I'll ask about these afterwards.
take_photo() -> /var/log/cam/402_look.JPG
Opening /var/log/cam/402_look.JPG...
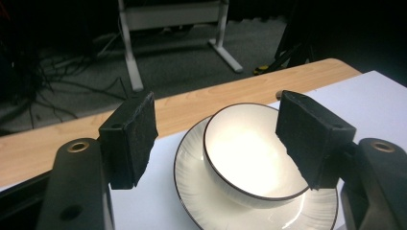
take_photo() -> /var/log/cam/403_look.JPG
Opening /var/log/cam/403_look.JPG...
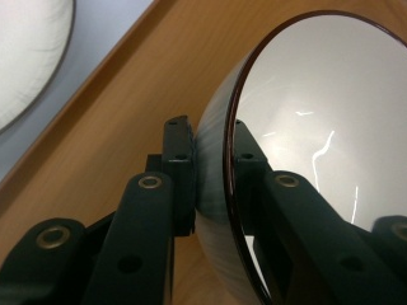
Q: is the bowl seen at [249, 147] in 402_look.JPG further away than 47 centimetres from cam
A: No.
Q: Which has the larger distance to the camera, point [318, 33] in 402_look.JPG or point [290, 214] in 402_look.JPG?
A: The more distant is point [318, 33] in 402_look.JPG.
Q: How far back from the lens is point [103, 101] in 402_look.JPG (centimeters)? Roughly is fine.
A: Roughly 127 centimetres from the viewpoint.
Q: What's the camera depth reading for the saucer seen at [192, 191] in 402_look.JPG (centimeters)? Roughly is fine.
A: That's 23 centimetres.
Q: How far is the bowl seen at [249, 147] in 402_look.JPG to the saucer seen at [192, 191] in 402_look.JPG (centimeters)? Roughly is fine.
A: They're about 10 centimetres apart.
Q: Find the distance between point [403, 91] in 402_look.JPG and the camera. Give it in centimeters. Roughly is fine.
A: It's about 42 centimetres away.
